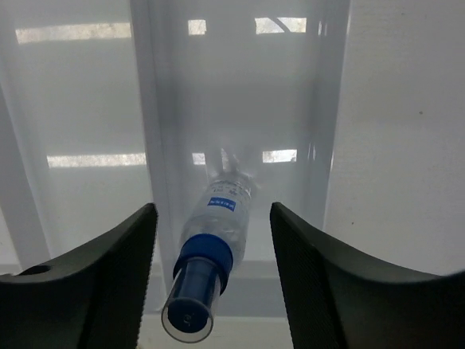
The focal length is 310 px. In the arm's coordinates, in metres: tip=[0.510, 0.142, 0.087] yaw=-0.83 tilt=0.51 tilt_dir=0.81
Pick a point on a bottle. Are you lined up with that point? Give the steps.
Bottle: at (214, 233)
Spot straight below the gripper: (218, 153)
Gap right in the picture ≈ 0.001 m
Gap up in the picture ≈ -0.014 m
Picture right, in the arm's axes = (cos(yaw), sin(yaw)) = (cos(-0.83), sin(-0.83)) = (0.675, -0.738)
Picture up, in the arm's axes = (-sin(yaw), cos(yaw)) = (0.738, 0.675)
Move = gap right × picture right + gap up × picture up = 0.001 × (0.675, -0.738) + (-0.014) × (0.738, 0.675) = (-0.010, -0.010) m
Goal = tip + move = (0.510, 0.142) + (-0.010, -0.010) = (0.500, 0.132) m
Distance to move = √((-0.010)² + (-0.010)²) = 0.014 m
Lined up (within 0.02 m)? 0.014 < 0.02, so yes
